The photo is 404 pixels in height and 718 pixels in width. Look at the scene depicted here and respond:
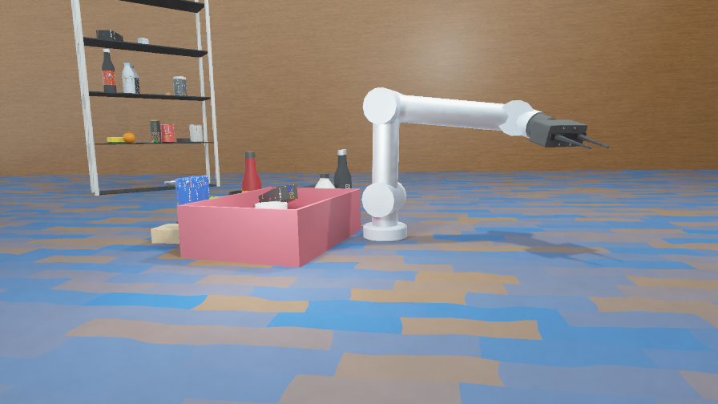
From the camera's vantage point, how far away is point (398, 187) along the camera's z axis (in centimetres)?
110.6

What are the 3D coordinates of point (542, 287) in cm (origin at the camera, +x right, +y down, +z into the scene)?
(31.6, 14.7, 72.2)

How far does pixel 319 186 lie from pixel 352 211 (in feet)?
0.673

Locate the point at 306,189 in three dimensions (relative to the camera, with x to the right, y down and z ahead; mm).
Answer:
(-158, -38, 1269)

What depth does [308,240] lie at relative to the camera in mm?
903

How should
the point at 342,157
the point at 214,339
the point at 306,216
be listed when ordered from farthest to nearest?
1. the point at 342,157
2. the point at 306,216
3. the point at 214,339

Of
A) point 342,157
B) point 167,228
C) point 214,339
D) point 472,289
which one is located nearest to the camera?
point 214,339

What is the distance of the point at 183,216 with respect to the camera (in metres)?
0.942

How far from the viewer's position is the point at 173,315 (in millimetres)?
632

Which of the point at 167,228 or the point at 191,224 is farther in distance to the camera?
the point at 167,228

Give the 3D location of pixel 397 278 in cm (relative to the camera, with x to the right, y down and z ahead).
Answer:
(7.2, 14.3, 78.4)

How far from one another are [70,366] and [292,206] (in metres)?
0.834

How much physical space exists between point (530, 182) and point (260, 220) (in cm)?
207.8

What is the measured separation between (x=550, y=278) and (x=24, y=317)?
34.14 inches

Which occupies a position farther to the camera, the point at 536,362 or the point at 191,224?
the point at 191,224

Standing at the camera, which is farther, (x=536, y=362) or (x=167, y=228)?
(x=167, y=228)

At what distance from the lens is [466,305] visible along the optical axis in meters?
0.647

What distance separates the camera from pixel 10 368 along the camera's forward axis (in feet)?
1.599

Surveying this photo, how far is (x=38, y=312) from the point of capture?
654mm

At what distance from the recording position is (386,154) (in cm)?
106.1

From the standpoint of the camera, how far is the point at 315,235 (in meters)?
0.933

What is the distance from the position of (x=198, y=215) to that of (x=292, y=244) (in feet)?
0.775

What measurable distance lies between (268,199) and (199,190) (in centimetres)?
17.6
